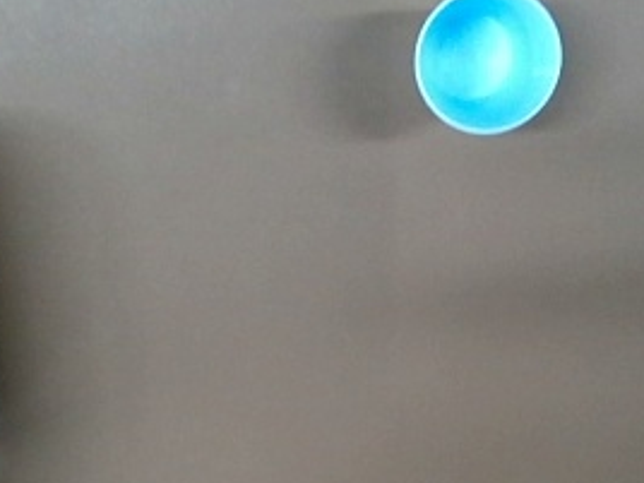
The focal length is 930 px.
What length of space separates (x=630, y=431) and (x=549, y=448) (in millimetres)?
56

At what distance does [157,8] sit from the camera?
1.880 feet

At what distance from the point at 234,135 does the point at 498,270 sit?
19.0cm

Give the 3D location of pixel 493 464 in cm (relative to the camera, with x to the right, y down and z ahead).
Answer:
(11.8, 15.4, 63.5)

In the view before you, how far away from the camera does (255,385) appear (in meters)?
0.625

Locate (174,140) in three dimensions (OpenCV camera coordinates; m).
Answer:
(-0.093, -0.063, 0.591)

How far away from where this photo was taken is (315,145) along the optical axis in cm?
59.0

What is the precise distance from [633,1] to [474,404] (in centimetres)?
27.5

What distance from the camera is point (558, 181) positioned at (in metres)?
0.592

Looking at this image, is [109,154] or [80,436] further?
[80,436]

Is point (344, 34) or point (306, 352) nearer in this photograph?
point (344, 34)

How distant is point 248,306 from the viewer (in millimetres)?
613

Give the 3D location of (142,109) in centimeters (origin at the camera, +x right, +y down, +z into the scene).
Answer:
(-11.2, -8.2, 58.7)

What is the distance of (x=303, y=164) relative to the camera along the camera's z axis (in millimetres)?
593

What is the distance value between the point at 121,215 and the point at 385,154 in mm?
174

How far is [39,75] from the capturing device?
583mm

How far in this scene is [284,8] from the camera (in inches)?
22.52

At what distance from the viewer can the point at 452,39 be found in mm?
565

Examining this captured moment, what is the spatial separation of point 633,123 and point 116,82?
323mm

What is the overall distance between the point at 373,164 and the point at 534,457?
23.0 cm
